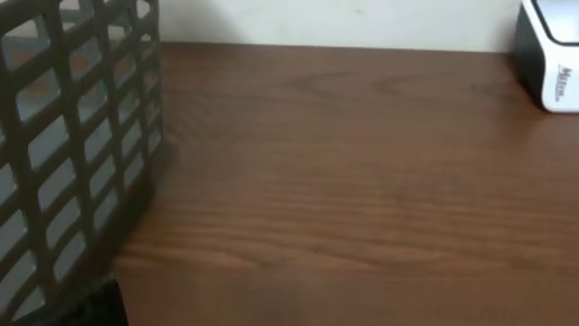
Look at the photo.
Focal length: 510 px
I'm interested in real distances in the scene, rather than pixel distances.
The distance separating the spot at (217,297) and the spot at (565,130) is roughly 34.2 centimeters.
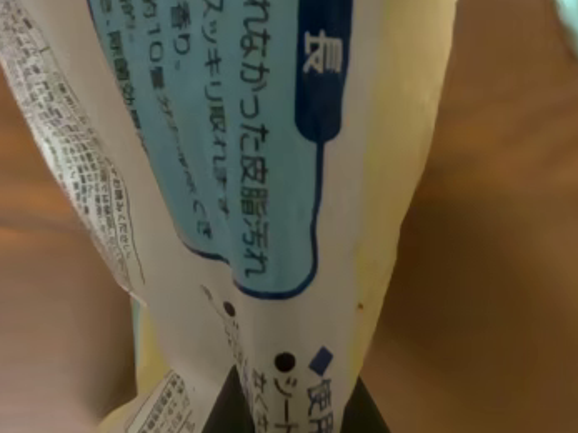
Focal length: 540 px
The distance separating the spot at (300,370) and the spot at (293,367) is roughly 0.1 centimeters.
